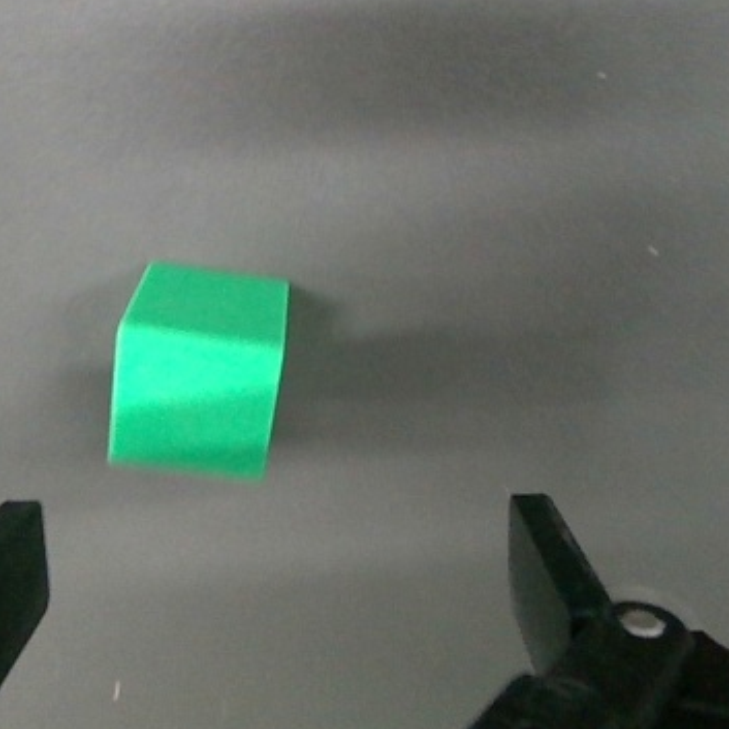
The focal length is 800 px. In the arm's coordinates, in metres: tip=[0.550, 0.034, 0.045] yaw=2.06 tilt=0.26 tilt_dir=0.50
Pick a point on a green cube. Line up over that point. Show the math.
Green cube: pixel (199, 370)
Spot straight below the gripper: (290, 416)
Gap right in the image ~ -0.017 m
Gap up in the image ~ 0.033 m
Image right, in the arm's axes = (cos(yaw), sin(yaw)) = (cos(2.06), sin(2.06)) = (-0.470, 0.883)
Image up, in the arm's axes = (-sin(yaw), cos(yaw)) = (-0.883, -0.470)
Move = gap right * image right + gap up * image up = -0.017 * (-0.470, 0.883) + 0.033 * (-0.883, -0.470) = (-0.021, -0.031) m
Target = tip + move = (0.550, 0.034) + (-0.021, -0.031) = (0.529, 0.003) m
Length of the move = sqrt((-0.021)**2 + (-0.031)**2) = 0.037 m
Lined up before moving (within 0.02 m)? 0.037 >= 0.02, so no
